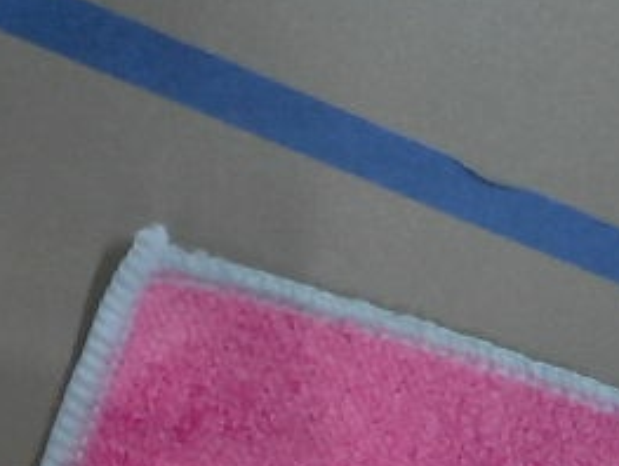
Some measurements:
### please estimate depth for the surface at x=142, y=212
18.7cm

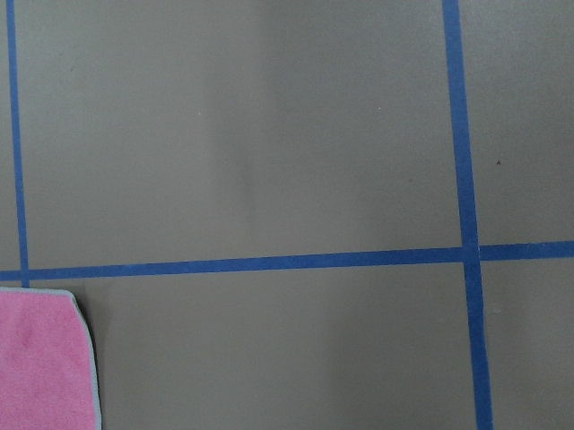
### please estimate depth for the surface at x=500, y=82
26.6cm

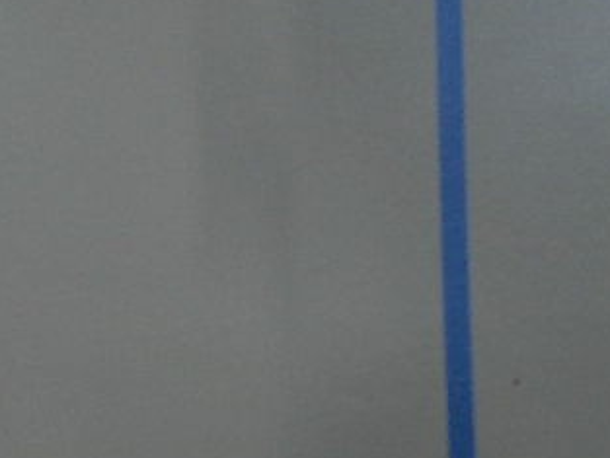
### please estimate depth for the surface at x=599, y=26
31.7cm

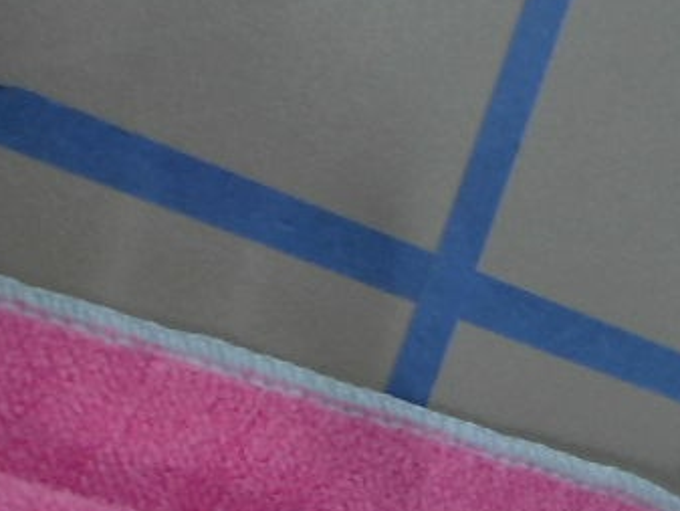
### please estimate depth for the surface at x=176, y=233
16.1cm

